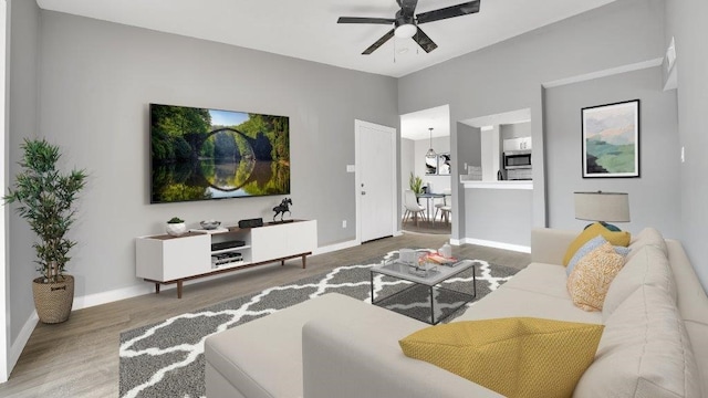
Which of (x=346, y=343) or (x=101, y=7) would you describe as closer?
(x=346, y=343)

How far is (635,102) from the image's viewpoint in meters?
3.85

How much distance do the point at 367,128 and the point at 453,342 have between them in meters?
5.14

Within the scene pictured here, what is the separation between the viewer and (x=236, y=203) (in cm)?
416

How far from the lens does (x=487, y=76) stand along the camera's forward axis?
4.93 m

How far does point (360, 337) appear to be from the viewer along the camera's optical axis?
0.92m

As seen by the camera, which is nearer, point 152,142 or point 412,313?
point 412,313

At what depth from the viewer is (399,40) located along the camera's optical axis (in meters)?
4.49

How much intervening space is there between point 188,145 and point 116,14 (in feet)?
4.47

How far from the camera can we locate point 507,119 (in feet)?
17.4

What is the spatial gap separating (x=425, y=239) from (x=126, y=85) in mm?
4760

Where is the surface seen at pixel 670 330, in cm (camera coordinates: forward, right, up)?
(78, 73, -30)

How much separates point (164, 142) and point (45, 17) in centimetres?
141

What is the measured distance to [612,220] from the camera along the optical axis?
2510 mm

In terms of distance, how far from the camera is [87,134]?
3248 mm

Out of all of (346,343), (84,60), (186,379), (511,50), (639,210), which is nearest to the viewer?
(346,343)

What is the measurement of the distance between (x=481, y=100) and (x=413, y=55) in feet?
3.97

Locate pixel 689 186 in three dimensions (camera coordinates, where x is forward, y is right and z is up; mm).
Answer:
(2205, 2172, 82)

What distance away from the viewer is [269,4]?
3426 millimetres

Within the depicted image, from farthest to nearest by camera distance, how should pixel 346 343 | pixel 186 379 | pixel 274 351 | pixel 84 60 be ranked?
1. pixel 84 60
2. pixel 186 379
3. pixel 274 351
4. pixel 346 343

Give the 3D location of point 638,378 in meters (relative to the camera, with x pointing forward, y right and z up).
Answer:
(0.62, 0.52, -0.33)

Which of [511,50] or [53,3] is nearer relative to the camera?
[53,3]

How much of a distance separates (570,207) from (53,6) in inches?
234
